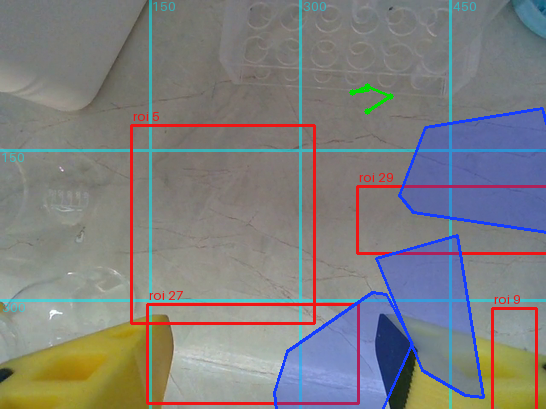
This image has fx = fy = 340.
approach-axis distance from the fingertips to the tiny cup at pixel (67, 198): 5.5 inches.
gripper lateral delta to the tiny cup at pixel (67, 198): 5.6 inches left.
